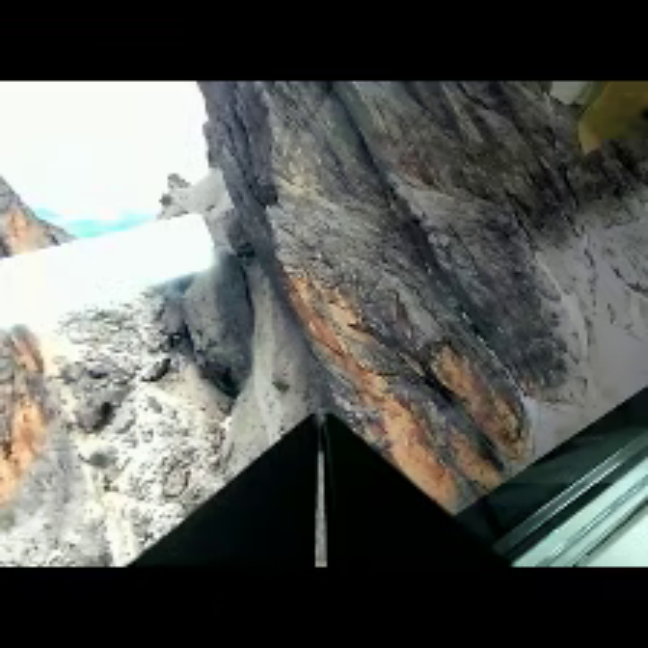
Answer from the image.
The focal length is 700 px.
> how far between the surface at column 267, row 122 and the surface at column 290, row 308
Report lengths in cm.
Somewhere around 20.8 centimeters.
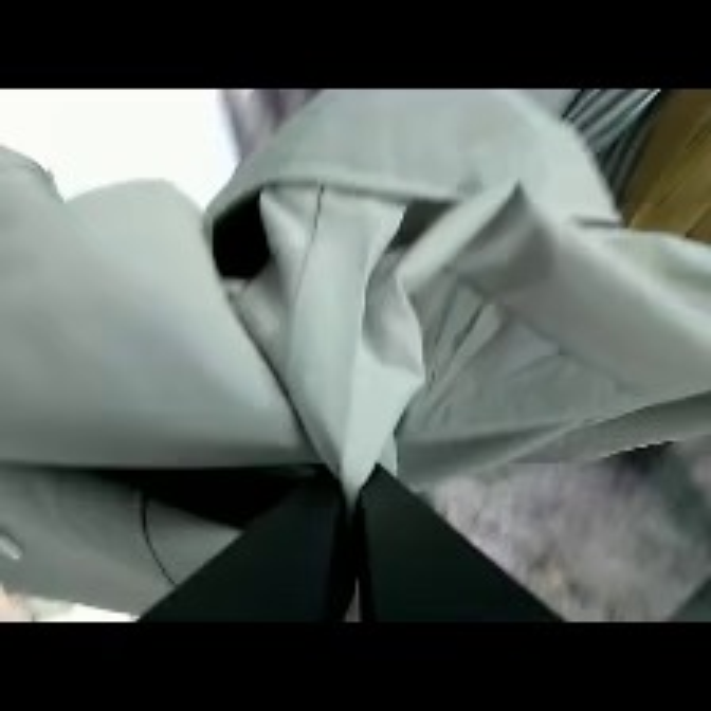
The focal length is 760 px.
> how far between the surface at column 52, row 128 and the surface at column 176, row 153
Report lengths in cm.
Somewhere around 11.7 centimeters.
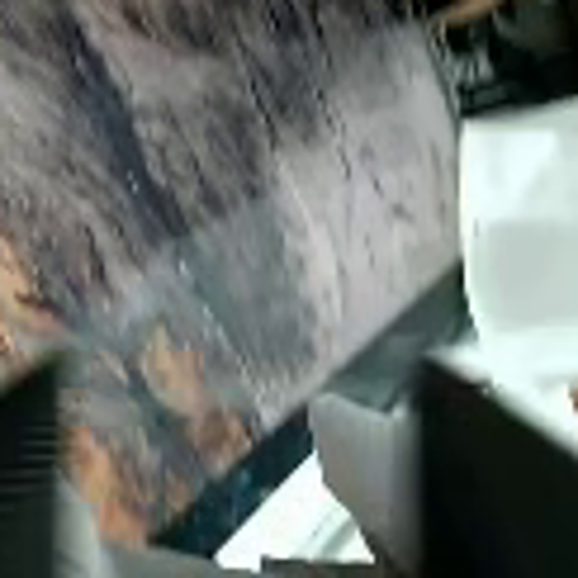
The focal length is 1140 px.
> how far between the surface at column 92, row 405 and the surface at column 153, row 400
Report lengths in cm.
Somewhere around 5.1 centimeters.
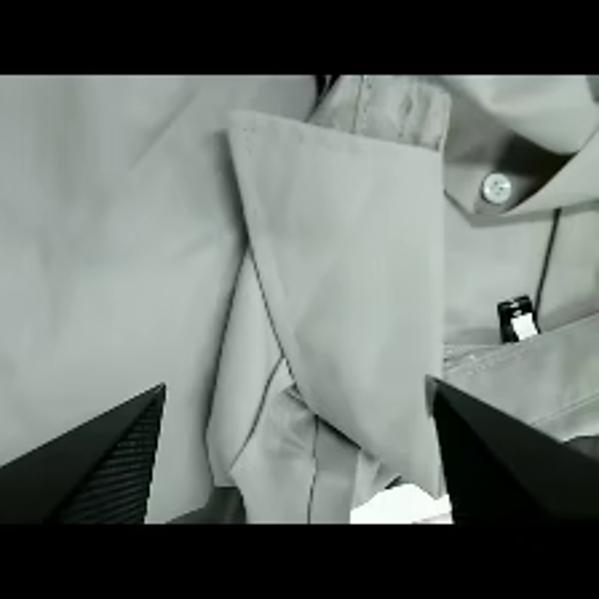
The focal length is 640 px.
> how far between the surface at column 201, row 169 and the surface at column 348, row 450
Report lengths in cm.
Somewhere around 12.2 centimeters.
